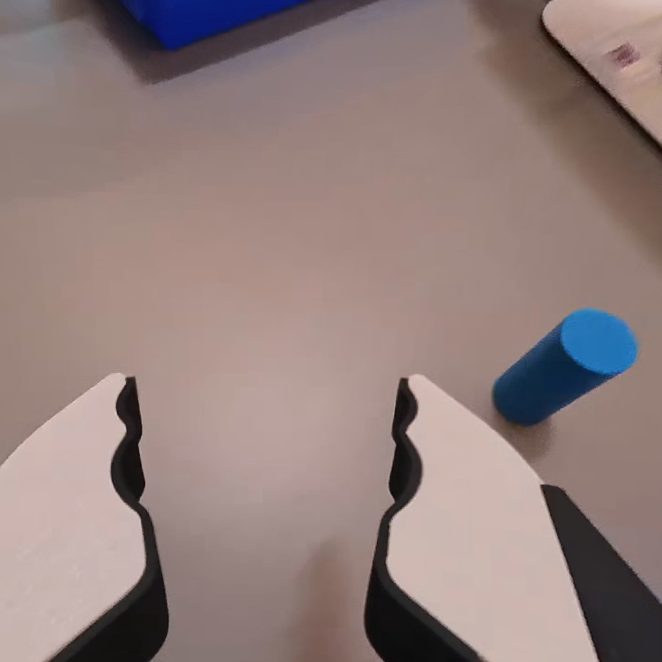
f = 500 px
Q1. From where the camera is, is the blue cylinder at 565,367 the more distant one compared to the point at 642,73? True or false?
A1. false

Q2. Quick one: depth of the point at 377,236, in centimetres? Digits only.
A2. 30.2

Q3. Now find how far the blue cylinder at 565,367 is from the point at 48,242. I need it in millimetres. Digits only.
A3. 259

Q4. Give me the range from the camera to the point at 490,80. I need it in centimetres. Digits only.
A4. 38.4

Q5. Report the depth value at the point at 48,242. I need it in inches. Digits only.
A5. 10.4

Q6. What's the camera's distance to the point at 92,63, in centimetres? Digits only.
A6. 33.7

